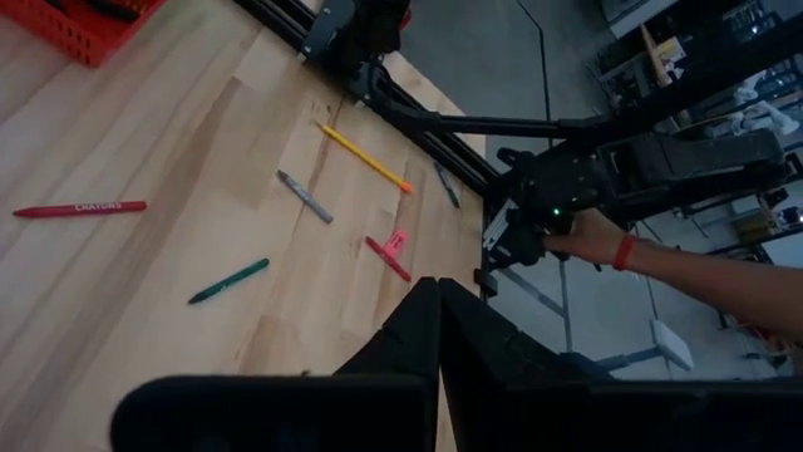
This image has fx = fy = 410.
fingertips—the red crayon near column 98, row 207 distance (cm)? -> 36.0 cm
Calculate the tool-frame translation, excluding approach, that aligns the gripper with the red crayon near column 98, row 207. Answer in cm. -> 27.2 cm left and 4.4 cm down
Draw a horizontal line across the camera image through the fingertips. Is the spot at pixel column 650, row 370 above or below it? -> below
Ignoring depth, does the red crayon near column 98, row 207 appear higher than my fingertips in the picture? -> yes
